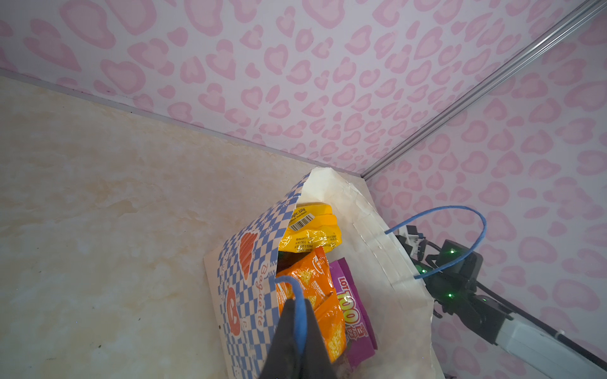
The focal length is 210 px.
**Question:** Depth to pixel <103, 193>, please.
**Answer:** About 37.0 cm.

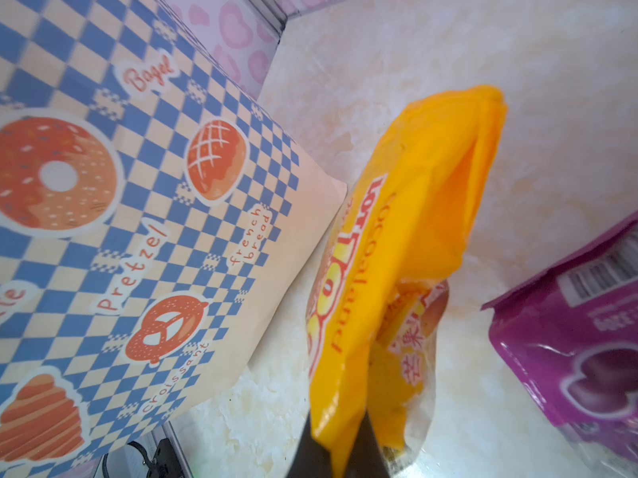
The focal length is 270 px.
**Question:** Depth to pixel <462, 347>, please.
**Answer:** About 20.9 cm.

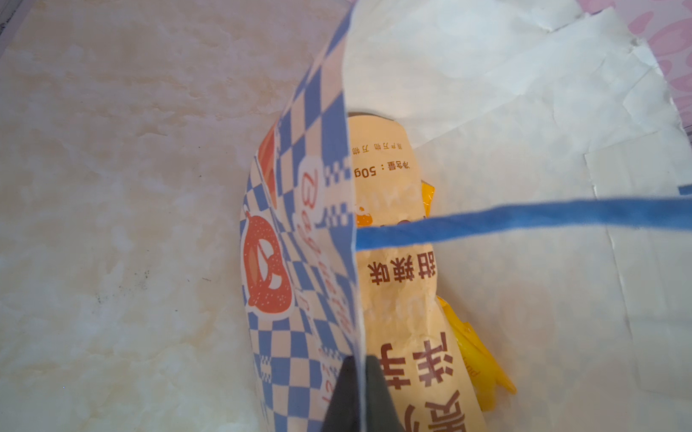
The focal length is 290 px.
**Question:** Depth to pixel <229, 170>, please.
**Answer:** About 33.1 cm.

